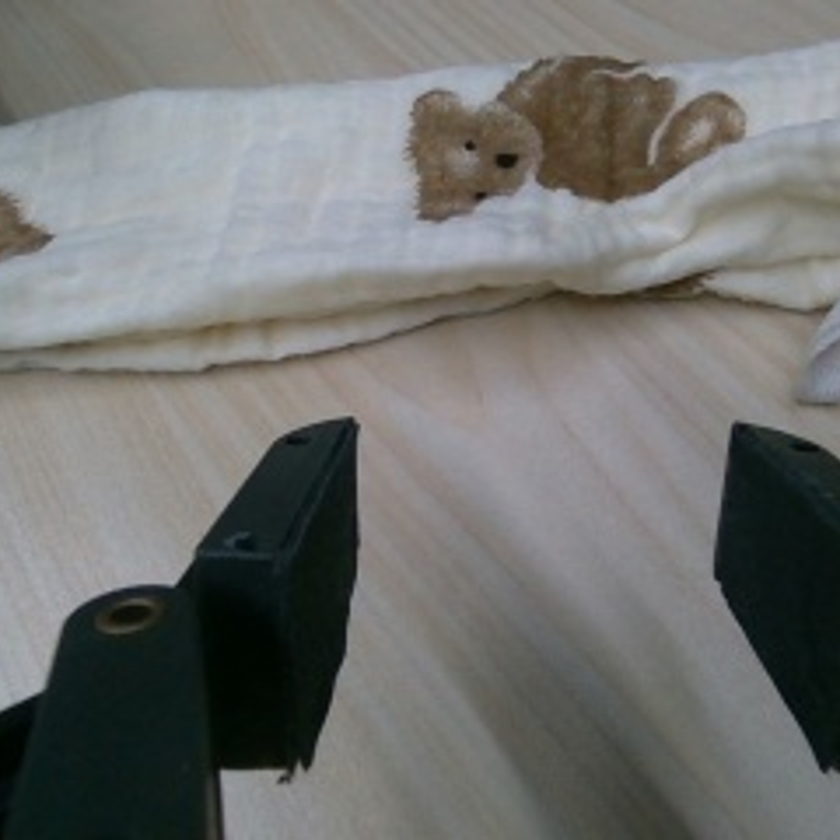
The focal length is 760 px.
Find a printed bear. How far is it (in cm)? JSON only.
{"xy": [582, 131], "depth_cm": 16.8}
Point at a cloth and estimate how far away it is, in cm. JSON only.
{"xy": [162, 229], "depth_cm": 16.9}
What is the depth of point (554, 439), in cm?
14.9
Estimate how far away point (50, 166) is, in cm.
17.8
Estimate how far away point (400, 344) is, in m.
0.16
